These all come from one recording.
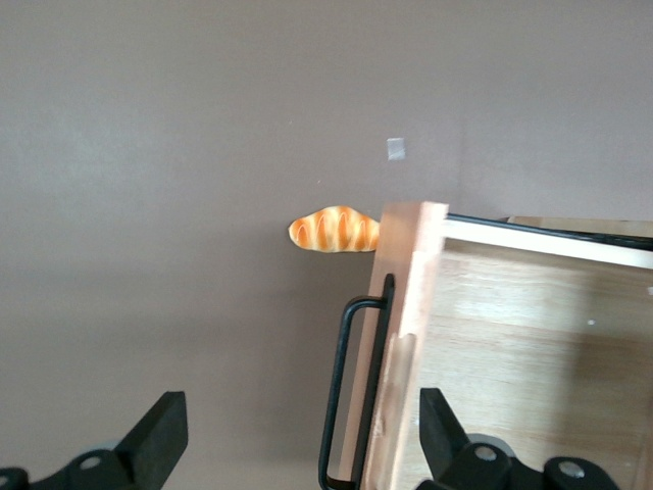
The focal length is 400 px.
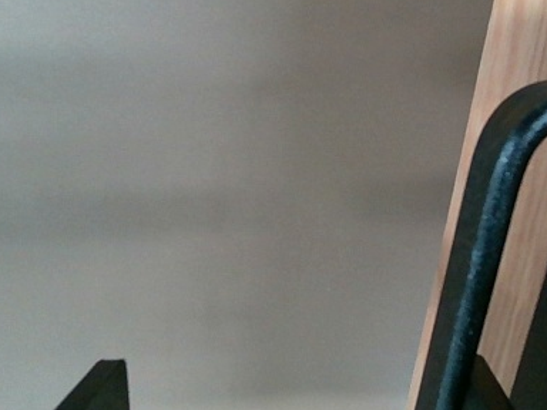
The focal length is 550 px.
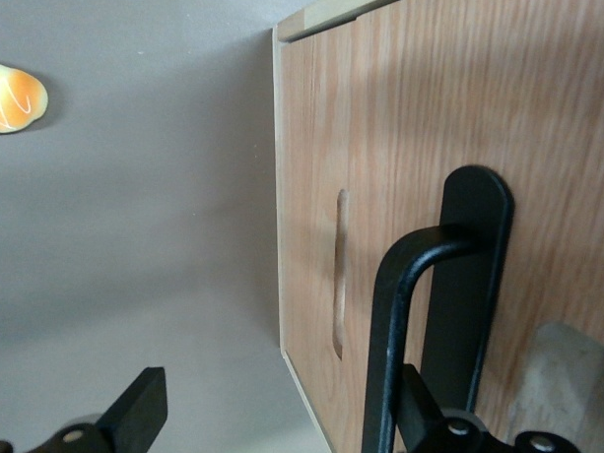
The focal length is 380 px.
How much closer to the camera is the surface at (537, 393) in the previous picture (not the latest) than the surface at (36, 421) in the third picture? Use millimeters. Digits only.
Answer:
218
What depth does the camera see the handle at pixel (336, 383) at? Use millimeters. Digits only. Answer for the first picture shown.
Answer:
312
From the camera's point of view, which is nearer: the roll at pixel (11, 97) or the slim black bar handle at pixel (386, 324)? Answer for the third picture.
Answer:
slim black bar handle
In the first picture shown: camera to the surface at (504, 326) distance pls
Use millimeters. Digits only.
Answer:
372
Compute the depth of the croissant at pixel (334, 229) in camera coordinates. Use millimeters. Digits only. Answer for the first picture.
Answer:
527
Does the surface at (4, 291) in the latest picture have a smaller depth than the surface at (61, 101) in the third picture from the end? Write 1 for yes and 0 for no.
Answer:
1
